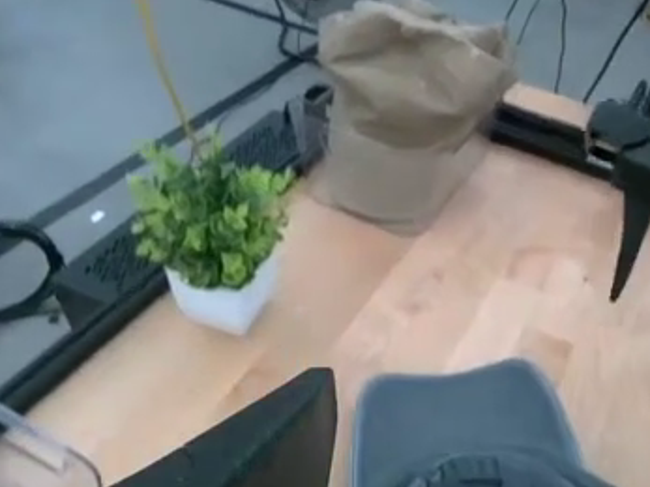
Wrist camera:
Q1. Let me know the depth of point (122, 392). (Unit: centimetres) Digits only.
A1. 49.6

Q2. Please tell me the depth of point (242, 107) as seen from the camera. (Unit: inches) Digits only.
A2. 101.3

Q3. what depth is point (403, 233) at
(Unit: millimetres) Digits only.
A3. 640

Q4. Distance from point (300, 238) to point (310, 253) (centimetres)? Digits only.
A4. 2.4

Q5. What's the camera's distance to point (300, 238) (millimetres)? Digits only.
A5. 632

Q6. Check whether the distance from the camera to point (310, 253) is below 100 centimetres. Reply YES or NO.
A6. YES.

